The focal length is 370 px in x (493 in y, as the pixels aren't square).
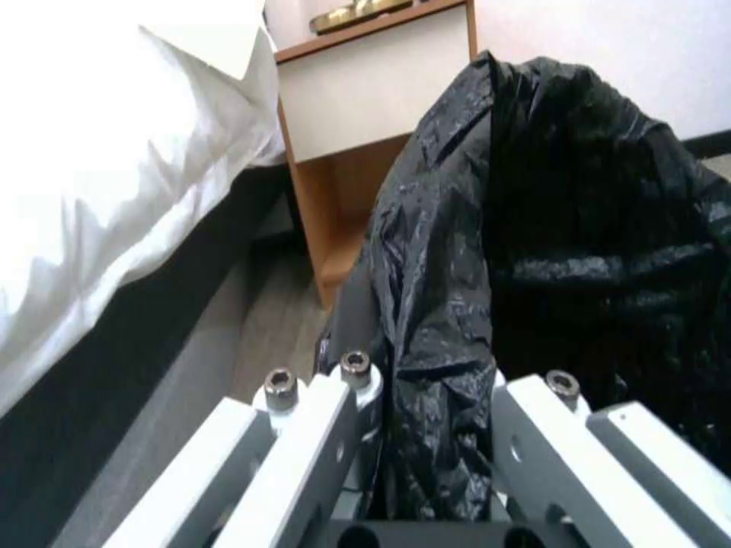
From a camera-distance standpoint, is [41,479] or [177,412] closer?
[41,479]

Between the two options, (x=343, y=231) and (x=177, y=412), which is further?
(x=343, y=231)

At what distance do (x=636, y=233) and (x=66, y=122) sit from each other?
431 millimetres

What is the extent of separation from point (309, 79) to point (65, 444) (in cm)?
55.5

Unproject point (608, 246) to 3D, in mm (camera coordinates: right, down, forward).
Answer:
(143, -14, 218)

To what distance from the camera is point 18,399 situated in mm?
265

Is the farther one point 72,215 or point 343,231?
point 343,231

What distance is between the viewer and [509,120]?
177 millimetres

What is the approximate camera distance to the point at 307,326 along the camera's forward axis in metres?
0.84

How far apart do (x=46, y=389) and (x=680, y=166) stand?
466 millimetres

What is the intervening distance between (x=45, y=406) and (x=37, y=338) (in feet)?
0.22

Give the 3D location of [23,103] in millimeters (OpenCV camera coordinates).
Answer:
(-266, -102, 285)

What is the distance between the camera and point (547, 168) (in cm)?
19.8

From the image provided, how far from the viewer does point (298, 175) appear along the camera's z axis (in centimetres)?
76.7

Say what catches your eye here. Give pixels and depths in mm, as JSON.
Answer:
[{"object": "black bag", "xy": [579, 229], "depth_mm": 214}]

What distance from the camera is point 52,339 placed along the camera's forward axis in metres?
0.28

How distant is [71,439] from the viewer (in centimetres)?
33.2

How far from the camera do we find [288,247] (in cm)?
117.0
